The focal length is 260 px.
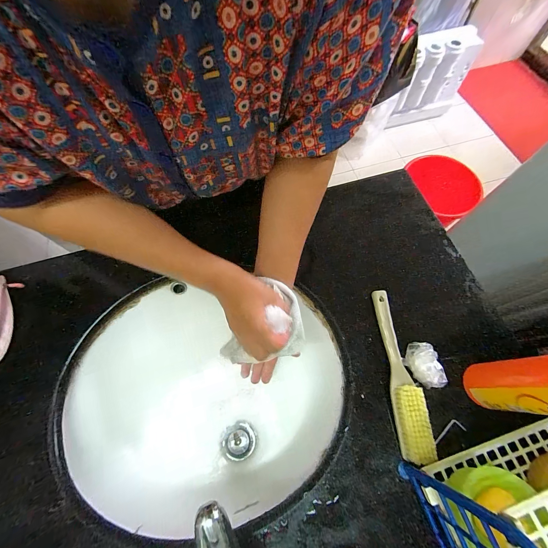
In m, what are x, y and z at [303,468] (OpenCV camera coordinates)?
(0.049, 0.329, 0.449)

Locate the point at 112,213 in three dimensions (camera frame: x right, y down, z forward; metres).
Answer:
(-0.183, -0.069, 0.299)

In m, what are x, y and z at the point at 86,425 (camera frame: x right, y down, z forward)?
(-0.307, 0.248, 0.433)

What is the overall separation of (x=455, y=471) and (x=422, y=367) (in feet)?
0.382

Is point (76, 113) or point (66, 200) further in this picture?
point (66, 200)

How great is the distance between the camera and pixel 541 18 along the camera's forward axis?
1.730 metres

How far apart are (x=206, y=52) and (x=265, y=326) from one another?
0.269 meters

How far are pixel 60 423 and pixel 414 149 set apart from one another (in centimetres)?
201.0

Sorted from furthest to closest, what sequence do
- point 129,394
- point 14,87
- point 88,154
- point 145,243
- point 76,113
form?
point 129,394
point 145,243
point 88,154
point 76,113
point 14,87

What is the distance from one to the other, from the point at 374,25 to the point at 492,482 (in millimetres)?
440

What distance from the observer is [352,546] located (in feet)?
1.031

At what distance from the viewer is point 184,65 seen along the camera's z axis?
18.1 centimetres

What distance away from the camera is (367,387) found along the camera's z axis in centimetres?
37.9

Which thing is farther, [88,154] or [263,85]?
[88,154]

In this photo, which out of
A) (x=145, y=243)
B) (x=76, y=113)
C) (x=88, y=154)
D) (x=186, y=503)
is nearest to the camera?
(x=76, y=113)

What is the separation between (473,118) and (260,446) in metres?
2.394

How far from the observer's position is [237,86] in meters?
0.198

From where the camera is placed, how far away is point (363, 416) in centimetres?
36.6

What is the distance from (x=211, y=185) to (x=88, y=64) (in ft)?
0.514

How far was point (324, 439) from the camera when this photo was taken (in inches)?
18.03

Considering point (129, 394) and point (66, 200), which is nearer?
point (66, 200)

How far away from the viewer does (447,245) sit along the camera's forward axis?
0.468 m

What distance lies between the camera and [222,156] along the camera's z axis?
26.8 cm
